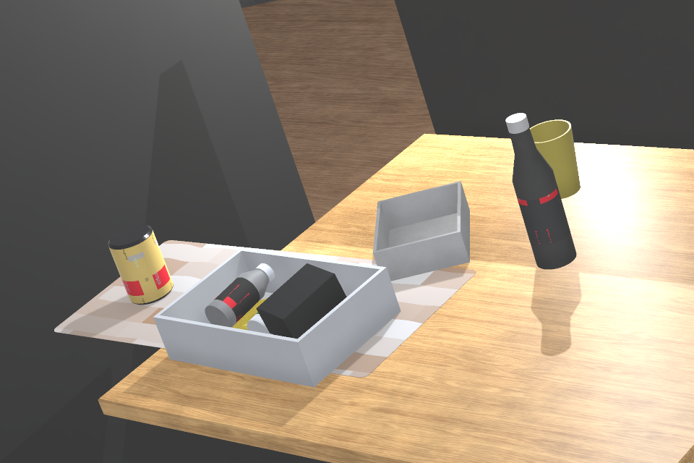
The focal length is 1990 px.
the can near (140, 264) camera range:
10.3 ft
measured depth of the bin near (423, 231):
10.1 ft
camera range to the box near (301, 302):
9.2 ft
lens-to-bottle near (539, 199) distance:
9.2 ft
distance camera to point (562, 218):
9.3 ft
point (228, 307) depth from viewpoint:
9.6 ft
